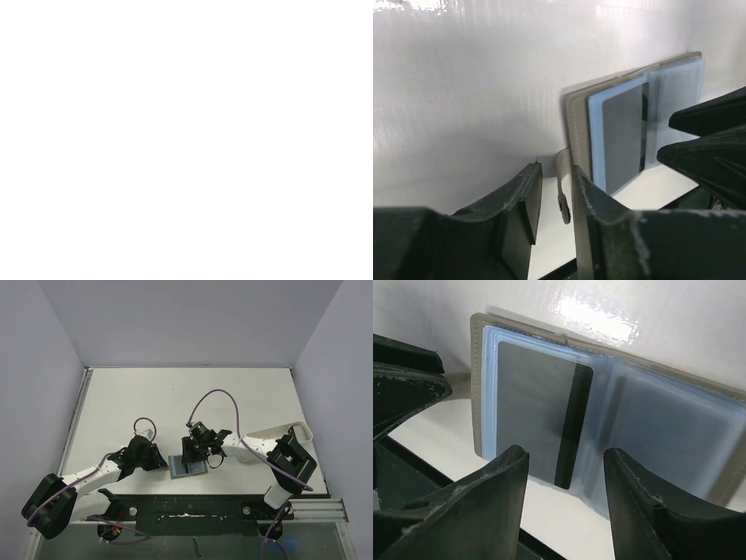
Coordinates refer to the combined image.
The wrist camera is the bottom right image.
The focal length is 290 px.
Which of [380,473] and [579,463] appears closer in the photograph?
[579,463]

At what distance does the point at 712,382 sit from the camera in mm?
127

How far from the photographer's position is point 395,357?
176mm

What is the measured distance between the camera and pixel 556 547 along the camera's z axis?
238 mm

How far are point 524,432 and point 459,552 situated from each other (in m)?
0.120

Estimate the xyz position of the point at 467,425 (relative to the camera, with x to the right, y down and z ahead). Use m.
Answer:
(-0.068, 0.004, 0.220)

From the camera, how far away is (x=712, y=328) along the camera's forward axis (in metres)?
0.117

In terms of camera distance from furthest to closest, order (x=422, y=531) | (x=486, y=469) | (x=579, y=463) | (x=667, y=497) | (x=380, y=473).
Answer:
(x=380, y=473) > (x=579, y=463) > (x=486, y=469) > (x=667, y=497) > (x=422, y=531)

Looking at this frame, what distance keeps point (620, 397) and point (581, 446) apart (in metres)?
0.039

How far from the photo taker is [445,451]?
250 millimetres

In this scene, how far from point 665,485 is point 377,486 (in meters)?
0.359

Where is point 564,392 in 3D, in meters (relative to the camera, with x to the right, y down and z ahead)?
(0.003, -0.014, 0.153)

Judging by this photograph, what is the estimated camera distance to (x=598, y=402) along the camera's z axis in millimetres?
147

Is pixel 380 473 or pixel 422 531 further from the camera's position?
pixel 380 473

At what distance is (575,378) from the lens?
0.147 m

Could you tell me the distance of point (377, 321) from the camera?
8.45 inches

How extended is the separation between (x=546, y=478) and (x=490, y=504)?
0.109 meters
